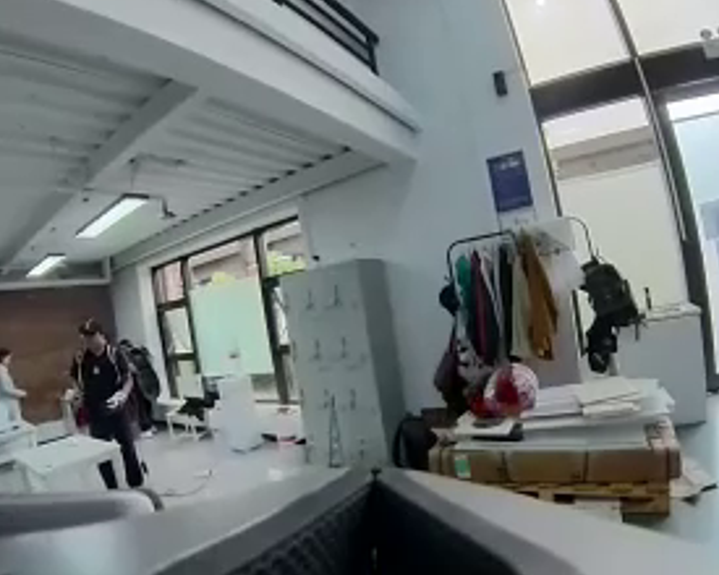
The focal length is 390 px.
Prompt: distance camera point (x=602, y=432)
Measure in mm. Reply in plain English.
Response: The camera is separated from point (x=602, y=432) by 1694 millimetres.

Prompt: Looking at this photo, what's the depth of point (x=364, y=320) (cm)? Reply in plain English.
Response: Along the camera's viewing axis, point (x=364, y=320) is 322.4 centimetres out.

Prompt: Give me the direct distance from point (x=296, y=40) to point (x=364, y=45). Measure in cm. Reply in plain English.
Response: The segment joining point (x=296, y=40) and point (x=364, y=45) has a length of 167.2 centimetres.

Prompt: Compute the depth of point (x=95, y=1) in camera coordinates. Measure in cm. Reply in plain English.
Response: Seen from the camera, point (x=95, y=1) lies at a depth of 113.3 centimetres.

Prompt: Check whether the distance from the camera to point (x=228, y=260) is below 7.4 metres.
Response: yes

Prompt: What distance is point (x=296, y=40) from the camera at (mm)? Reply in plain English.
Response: In camera coordinates, point (x=296, y=40) has a depth of 1978 millimetres.

